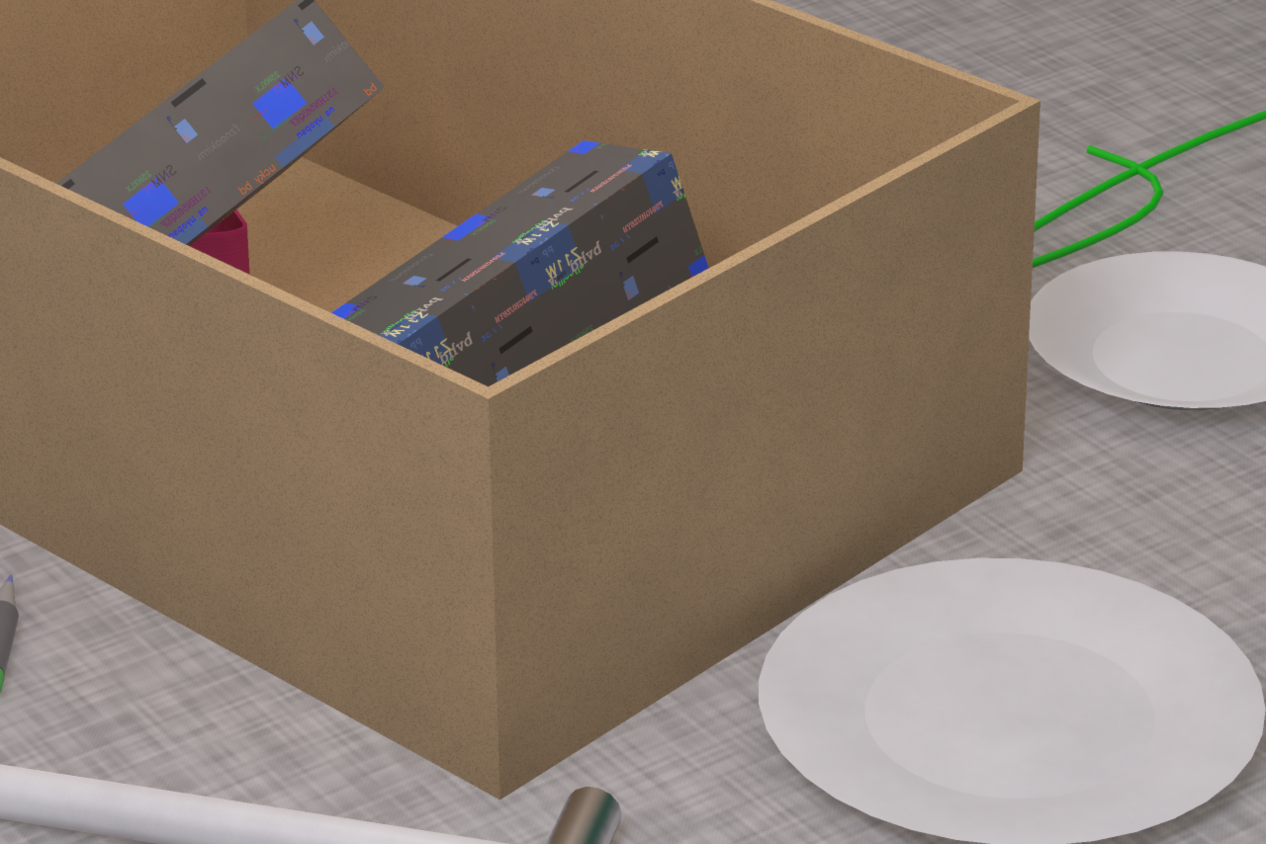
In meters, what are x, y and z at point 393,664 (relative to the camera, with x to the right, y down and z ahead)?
(-0.114, 0.116, 1.957)

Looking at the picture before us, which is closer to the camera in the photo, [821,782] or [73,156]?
[821,782]

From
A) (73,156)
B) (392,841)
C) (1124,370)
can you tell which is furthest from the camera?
(73,156)

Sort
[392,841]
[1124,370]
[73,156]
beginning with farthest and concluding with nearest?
[73,156] → [1124,370] → [392,841]

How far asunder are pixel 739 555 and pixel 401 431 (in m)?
0.219

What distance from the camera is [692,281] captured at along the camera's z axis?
1.919 metres

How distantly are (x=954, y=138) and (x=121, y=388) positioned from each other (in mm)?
431

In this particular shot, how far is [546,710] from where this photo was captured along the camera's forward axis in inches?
76.49

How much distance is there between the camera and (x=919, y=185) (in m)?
2.024

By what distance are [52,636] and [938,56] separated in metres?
0.821

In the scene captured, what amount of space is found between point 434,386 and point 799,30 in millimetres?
410

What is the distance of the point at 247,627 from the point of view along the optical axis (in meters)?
2.030

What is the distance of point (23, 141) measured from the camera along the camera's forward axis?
2388mm

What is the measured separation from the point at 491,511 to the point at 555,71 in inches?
20.30

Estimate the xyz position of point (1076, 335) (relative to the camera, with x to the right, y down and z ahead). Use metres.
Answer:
(0.248, -0.048, 2.300)

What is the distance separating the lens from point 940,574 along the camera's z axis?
2080 mm

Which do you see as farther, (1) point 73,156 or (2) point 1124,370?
(1) point 73,156

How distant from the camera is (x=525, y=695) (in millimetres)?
1926

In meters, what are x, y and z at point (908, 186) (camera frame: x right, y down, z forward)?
(0.135, -0.116, 2.017)

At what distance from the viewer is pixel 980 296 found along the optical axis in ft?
6.895

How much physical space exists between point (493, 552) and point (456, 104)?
57.3 cm

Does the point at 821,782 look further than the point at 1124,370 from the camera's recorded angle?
No

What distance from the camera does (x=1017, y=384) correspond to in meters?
2.158
